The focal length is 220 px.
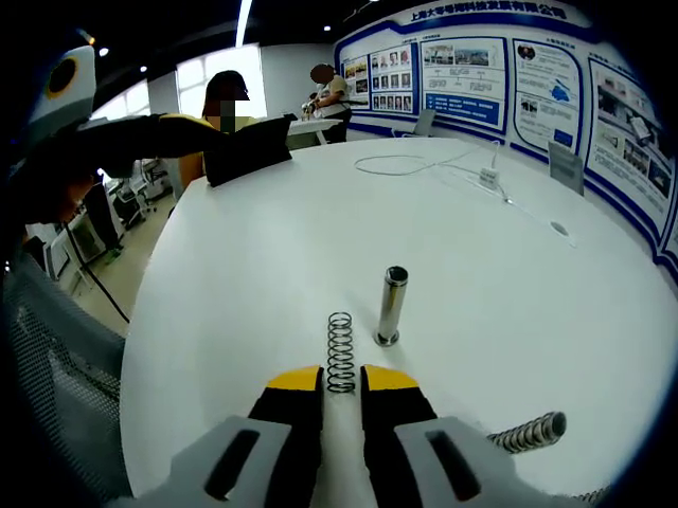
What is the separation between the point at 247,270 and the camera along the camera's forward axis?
0.201 metres

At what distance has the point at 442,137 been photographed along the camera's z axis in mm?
2152

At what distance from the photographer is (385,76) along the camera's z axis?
94.70 inches

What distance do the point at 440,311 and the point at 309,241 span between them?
146mm

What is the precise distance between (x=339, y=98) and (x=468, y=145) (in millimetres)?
1842

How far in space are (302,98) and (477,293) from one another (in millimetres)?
4932

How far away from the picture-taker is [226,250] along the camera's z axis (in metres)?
0.230

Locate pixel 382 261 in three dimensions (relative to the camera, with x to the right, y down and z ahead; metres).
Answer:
(0.036, 0.000, 0.201)

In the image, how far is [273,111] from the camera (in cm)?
357.0

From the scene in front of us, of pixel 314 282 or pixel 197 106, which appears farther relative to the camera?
pixel 197 106

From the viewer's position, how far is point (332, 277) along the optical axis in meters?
0.188

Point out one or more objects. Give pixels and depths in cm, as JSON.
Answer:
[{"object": "upright bare pin", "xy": [390, 304], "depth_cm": 11.2}, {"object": "spring", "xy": [341, 351], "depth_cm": 13.3}]

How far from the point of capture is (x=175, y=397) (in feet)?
0.328

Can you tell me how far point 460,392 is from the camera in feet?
0.342

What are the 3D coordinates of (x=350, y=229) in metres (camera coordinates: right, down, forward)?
(0.008, -0.037, 0.248)

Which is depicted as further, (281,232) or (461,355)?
(281,232)

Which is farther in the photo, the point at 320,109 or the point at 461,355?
the point at 320,109

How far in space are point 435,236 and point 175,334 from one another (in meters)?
0.273
